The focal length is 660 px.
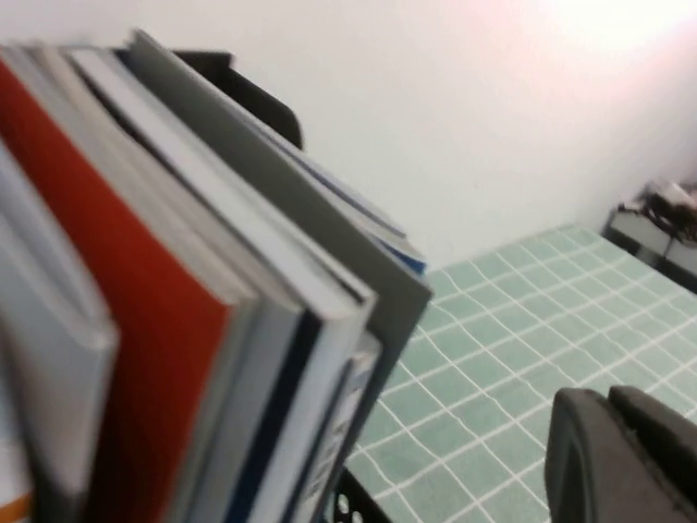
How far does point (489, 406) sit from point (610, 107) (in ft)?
1.526

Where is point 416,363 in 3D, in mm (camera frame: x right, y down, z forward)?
(65, 94, 654)

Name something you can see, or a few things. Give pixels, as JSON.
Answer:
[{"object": "red-covered volume", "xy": [131, 316]}]

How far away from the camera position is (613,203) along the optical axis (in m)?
1.055

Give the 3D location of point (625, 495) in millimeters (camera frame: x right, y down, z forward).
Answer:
(32, 27, 79)

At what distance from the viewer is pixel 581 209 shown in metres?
0.987

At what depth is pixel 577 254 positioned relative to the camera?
961 mm

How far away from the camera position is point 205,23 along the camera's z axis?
0.408m

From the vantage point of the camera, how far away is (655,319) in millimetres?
847

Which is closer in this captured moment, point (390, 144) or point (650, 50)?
point (390, 144)

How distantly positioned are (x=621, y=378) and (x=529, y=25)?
14.90 inches

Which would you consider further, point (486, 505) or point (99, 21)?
point (486, 505)

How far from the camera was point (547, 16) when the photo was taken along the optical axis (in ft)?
2.154

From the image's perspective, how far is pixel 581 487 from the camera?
0.096 m

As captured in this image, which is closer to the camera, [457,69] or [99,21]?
[99,21]

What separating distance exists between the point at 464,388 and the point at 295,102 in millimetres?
316

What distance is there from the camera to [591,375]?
707mm

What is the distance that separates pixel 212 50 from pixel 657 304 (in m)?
0.700
